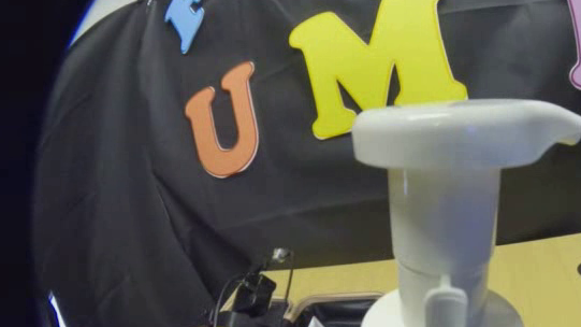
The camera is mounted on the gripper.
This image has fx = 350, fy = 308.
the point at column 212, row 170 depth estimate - 105cm.
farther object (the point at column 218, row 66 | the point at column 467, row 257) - The point at column 218, row 66.
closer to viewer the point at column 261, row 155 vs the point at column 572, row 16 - The point at column 572, row 16.
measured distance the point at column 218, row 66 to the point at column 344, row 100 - 39cm.
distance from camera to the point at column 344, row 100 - 78cm.
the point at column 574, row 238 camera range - 60cm.
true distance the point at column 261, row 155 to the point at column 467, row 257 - 89cm.
